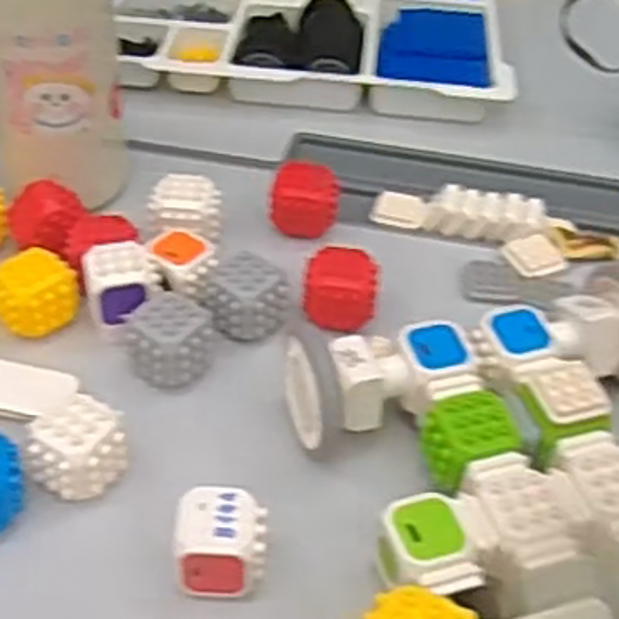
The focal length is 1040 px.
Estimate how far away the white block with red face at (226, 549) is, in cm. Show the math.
Edge pixels: (221, 486), (221, 598)
Real span ≈ 4.3 cm
Apparent span = 598 - 486 = 112 px
Depth = focal length × real span / apparent span = 1040 × 4.3 / 112 = 39.9 cm
